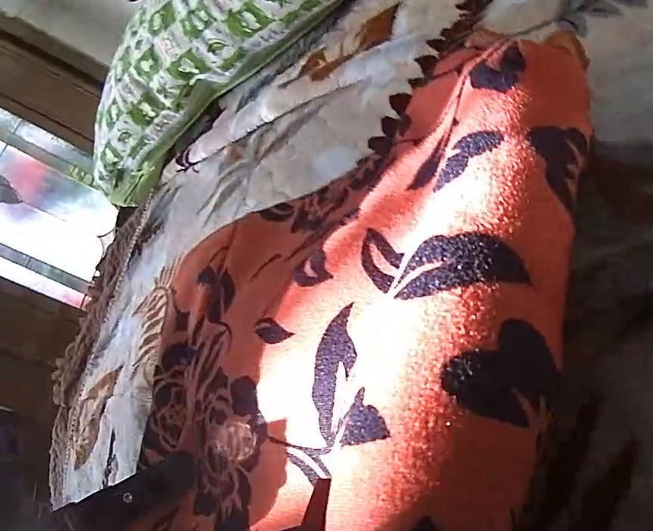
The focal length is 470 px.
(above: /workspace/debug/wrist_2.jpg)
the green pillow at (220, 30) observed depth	17.7 inches
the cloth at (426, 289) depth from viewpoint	3.8 inches
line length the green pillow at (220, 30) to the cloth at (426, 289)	18.1 inches
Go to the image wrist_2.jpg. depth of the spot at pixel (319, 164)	12.8 inches
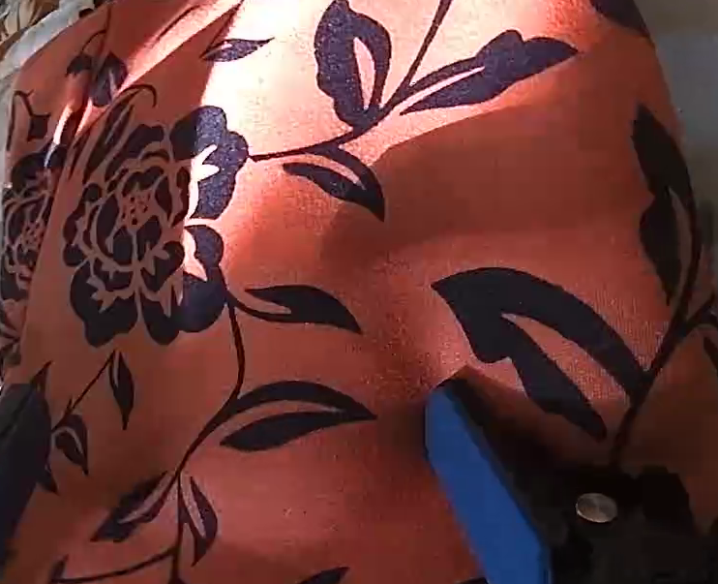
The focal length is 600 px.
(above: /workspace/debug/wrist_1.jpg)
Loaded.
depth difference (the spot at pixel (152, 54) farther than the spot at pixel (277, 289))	2.0 inches
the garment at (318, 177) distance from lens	4.9 inches
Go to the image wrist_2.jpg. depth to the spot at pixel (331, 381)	5.1 inches
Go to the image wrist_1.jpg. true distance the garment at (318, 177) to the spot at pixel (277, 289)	1.0 inches
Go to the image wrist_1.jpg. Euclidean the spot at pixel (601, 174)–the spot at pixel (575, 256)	0.6 inches
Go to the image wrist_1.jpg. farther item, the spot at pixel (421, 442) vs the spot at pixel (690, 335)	The spot at pixel (421, 442)
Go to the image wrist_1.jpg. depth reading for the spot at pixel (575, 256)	3.7 inches
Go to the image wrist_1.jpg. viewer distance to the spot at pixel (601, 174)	3.7 inches
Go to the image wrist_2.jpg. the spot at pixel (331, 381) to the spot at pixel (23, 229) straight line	42.9 inches
